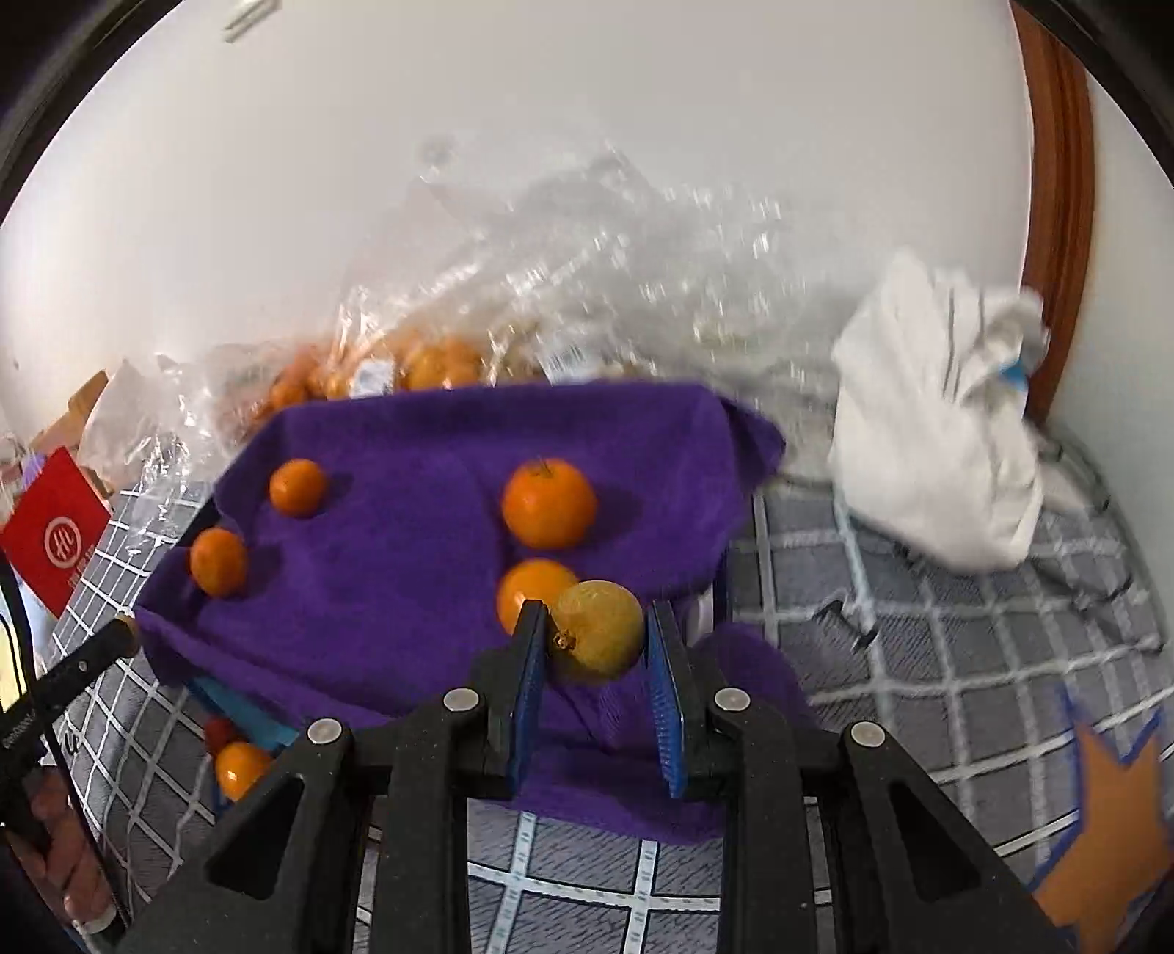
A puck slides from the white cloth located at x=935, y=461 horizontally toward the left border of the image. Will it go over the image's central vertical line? yes
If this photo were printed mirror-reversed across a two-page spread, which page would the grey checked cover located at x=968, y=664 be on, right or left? left
